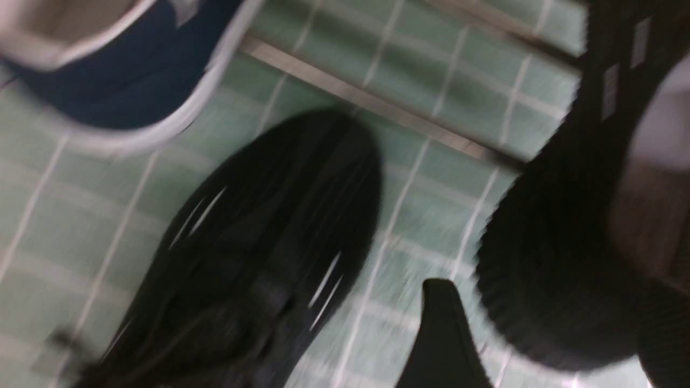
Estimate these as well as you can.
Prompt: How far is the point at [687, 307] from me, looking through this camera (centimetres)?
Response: about 10.5 centimetres

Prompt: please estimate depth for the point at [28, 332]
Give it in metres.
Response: about 0.265 metres

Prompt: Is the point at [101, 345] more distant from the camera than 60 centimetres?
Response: no

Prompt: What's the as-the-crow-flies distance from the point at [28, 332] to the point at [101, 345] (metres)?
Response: about 0.039 metres

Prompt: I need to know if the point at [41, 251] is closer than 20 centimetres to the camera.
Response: no

